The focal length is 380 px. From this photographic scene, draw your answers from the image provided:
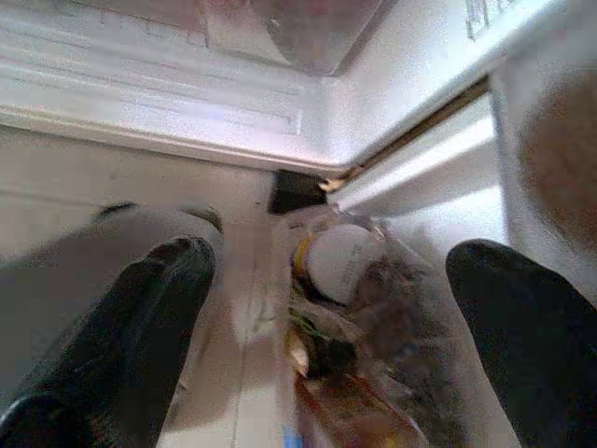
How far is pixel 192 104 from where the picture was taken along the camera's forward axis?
47.7 cm

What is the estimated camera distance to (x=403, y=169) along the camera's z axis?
31.2 cm

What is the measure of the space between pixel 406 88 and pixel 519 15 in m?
0.12

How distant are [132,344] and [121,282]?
0.048 ft

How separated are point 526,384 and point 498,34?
209mm

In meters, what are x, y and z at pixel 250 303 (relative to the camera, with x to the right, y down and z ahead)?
(-0.072, 0.127, 0.565)

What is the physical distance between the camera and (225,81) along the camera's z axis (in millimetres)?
491

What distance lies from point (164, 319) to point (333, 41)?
44.3cm

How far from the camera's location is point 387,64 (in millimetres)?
346

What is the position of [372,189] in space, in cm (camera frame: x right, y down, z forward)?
(7.3, -3.0, 37.0)

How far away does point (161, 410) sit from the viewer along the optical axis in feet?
0.24

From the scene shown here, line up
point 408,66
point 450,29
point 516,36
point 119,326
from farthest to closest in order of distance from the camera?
point 408,66
point 450,29
point 516,36
point 119,326

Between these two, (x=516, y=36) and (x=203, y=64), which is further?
(x=203, y=64)

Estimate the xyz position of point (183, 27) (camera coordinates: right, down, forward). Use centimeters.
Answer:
(-13.9, -23.3, 45.2)

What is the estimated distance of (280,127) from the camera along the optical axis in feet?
1.66

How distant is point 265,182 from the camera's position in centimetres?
57.4

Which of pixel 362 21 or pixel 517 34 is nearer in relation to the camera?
pixel 517 34

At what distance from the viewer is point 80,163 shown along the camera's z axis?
20.04 inches

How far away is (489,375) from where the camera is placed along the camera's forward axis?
0.283ft

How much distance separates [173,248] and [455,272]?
0.239 ft

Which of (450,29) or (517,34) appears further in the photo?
(450,29)

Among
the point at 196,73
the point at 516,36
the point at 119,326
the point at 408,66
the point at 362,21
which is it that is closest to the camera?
the point at 119,326

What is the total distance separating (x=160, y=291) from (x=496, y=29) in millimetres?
236
